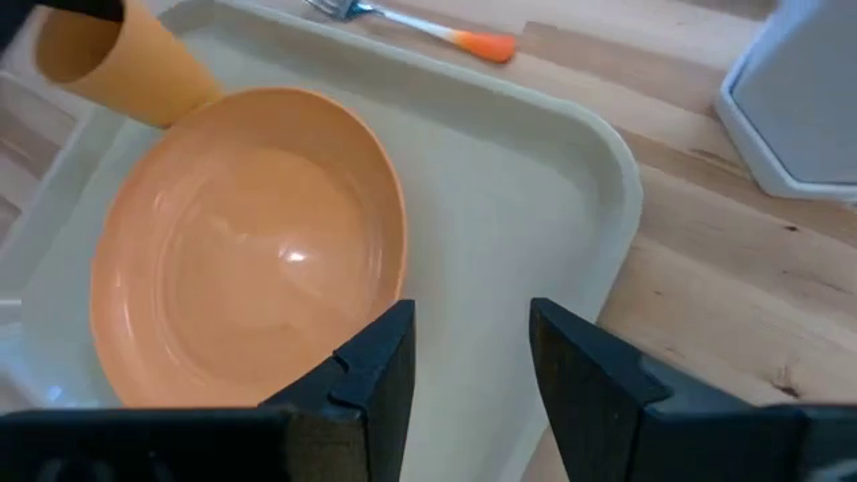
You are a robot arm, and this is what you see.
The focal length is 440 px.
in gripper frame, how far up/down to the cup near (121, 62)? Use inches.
2.7 inches up.

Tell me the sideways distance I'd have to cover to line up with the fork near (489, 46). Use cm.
2.9 centimetres to the right.

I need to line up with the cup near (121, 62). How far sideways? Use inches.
8.3 inches to the left.

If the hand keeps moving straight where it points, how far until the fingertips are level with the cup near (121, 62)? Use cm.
Around 20.2 centimetres.

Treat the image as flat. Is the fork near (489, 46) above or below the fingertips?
Above.

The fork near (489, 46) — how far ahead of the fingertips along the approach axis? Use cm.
Around 25.4 centimetres.

